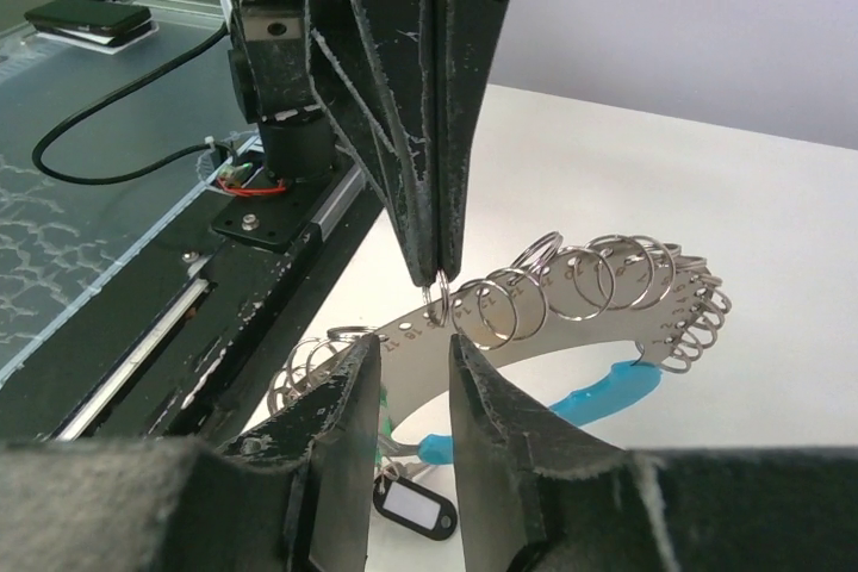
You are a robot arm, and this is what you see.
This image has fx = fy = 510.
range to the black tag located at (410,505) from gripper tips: 0.165 m
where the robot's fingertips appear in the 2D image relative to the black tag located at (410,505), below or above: above
